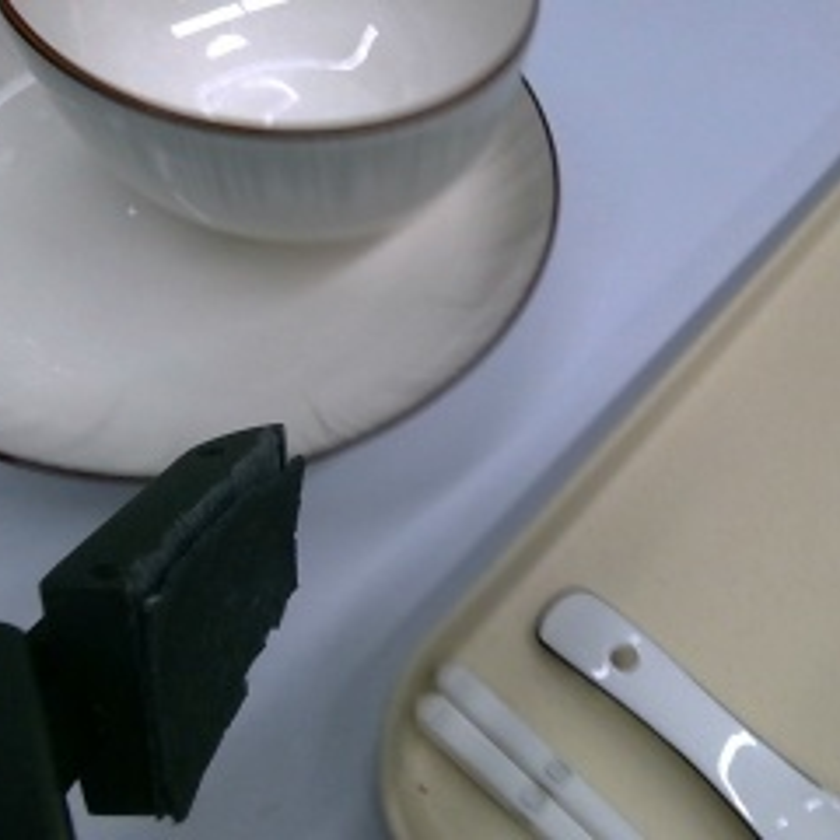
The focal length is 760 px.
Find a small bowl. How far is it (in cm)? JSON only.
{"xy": [288, 148], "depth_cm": 14.2}
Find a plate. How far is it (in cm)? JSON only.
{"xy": [82, 334], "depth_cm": 18.7}
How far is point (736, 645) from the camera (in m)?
0.19
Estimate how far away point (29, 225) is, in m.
0.20
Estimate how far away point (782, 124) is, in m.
0.28
